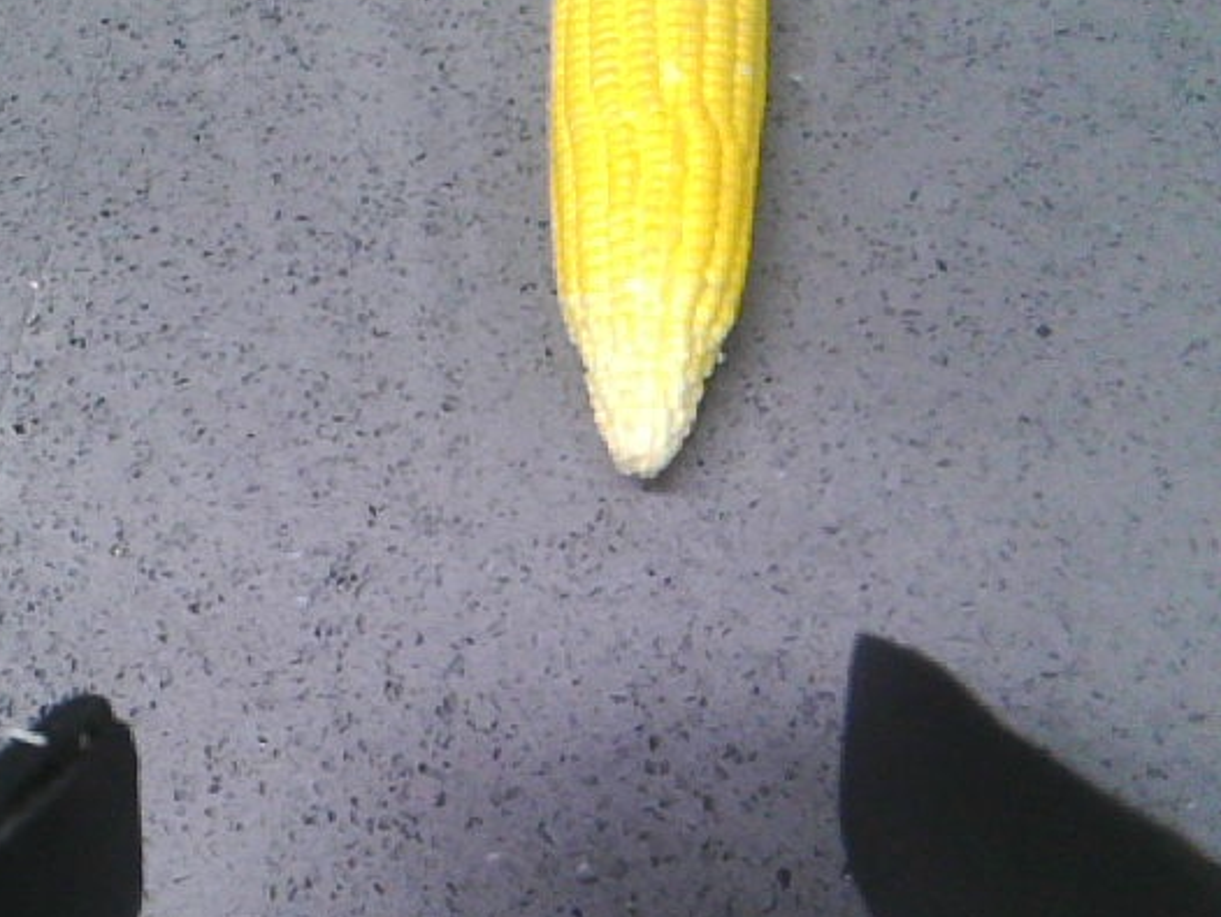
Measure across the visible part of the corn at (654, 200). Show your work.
Real size ≈ 4.2 cm
Endpoints: (553, 200), (753, 200)
Size in pixels = 753 - 553 = 200 px
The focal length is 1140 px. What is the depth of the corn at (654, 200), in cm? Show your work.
Depth = focal length · real size / size in pixels = 1140 · 4.2 / 200 = 23.9 cm
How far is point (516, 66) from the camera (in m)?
0.305
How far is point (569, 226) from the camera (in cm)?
24.2
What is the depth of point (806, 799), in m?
0.220
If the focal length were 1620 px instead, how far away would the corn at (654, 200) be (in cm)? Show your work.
Depth = focal length · real size / size in pixels = 1620 · 4.2 / 200 = 34.0 cm
